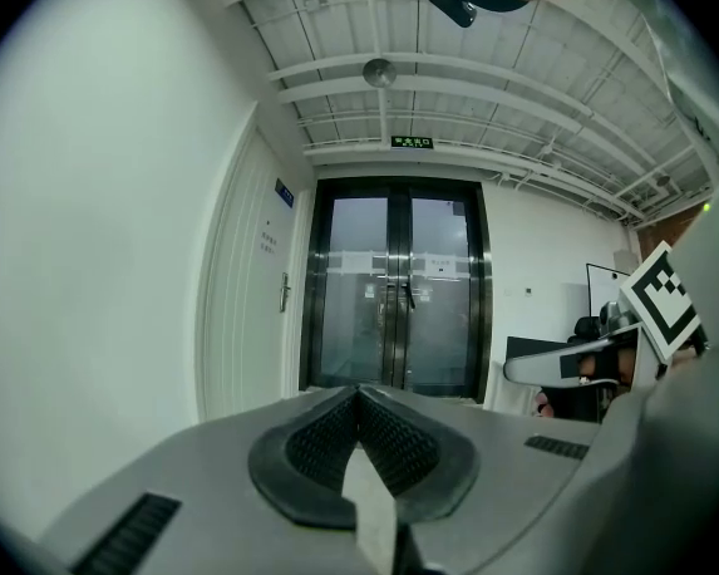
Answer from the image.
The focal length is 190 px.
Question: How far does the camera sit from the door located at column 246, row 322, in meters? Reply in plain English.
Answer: Estimated at 1.083m.

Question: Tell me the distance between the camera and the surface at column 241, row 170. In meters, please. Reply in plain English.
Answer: Depth: 0.917m.

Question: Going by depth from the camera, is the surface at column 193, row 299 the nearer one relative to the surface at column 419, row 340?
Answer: Yes.

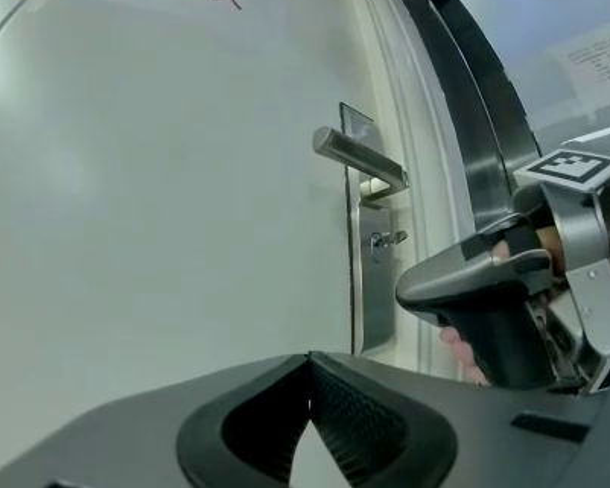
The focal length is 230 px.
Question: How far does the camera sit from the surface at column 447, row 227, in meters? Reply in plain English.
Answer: Estimated at 0.318m.

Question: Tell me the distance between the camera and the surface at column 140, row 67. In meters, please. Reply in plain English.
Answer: Depth: 0.155m.

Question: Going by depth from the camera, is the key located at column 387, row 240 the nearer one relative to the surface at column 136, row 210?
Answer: No.

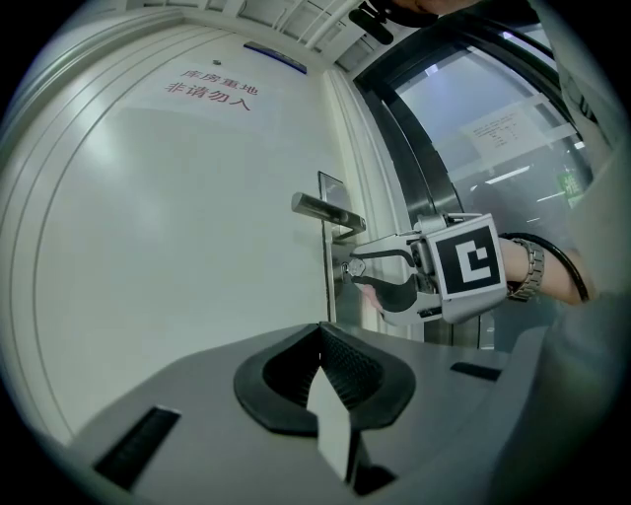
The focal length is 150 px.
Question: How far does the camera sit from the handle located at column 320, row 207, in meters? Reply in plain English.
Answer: Estimated at 0.175m.

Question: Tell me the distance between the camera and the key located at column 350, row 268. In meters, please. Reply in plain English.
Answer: Depth: 0.241m.

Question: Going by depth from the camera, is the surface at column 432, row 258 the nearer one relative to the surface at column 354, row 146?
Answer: Yes.

